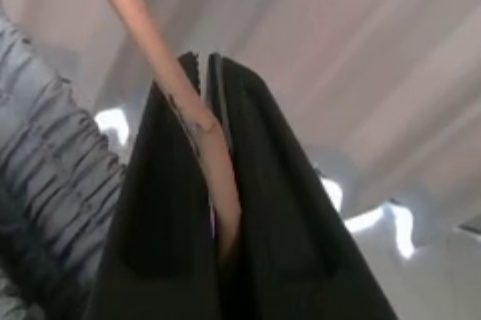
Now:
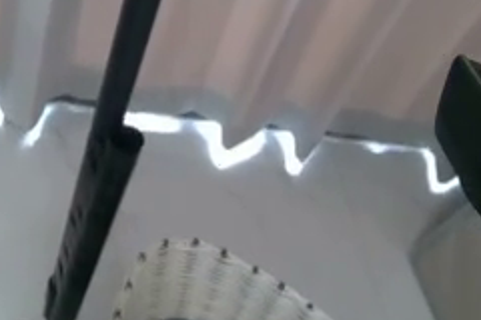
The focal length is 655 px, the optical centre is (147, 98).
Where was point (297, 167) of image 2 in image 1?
[409, 248]
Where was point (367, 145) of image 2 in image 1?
out of view
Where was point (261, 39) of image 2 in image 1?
[419, 125]
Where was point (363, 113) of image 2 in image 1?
out of view
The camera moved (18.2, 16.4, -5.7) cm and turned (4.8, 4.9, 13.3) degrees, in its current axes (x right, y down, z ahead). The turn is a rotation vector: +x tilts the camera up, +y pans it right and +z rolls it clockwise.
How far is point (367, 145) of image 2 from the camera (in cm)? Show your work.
In image 1: out of view, so can't triangulate
Depth ≈ 156.8 cm
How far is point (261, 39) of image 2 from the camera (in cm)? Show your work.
In image 1: (419, 125)
Lens distortion: small
Without the rotation = (419, 125) rotated by (-4.8, -4.9, -13.3) degrees = (362, 123)
Shift in x = 362 − 261 = 101 px
Pixels from centre = 362 − 147 = 215 px
Depth = (focal length × move right − pixels from centre × move ahead) / shift = (655 × 18.2 − 215 × (-5.7)) / 101 = (11921 − (-1225.5)) / 101 = 13146.5 / 101 = 130.2 cm
